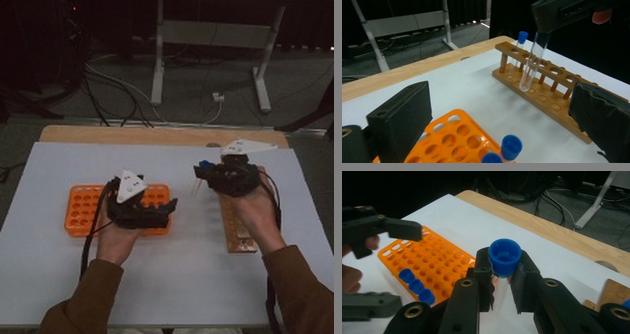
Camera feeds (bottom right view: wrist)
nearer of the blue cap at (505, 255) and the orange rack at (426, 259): blue cap
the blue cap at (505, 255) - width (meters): 0.02
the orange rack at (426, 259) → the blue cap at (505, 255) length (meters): 0.25
